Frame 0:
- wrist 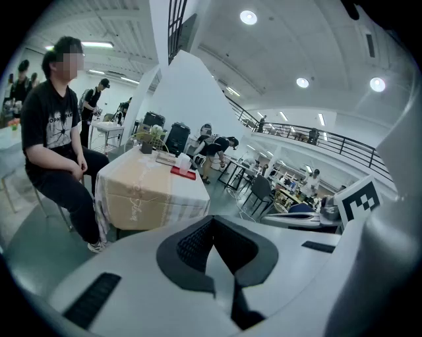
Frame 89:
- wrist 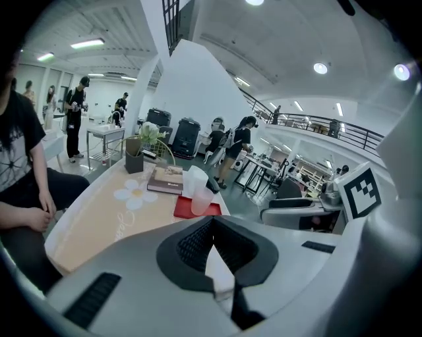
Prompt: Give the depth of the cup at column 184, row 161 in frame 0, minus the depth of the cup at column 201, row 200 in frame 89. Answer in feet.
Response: 1.3 feet.

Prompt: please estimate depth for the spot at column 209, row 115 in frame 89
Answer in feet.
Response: About 10.1 feet.

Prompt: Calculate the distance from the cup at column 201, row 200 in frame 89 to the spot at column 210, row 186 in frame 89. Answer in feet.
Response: About 0.7 feet.

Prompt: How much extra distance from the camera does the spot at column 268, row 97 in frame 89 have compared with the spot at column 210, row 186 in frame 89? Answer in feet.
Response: About 11.5 feet.

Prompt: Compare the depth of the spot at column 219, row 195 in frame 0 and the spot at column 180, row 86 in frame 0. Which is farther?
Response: The spot at column 180, row 86 in frame 0.

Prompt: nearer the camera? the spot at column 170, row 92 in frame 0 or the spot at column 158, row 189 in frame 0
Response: The spot at column 158, row 189 in frame 0.

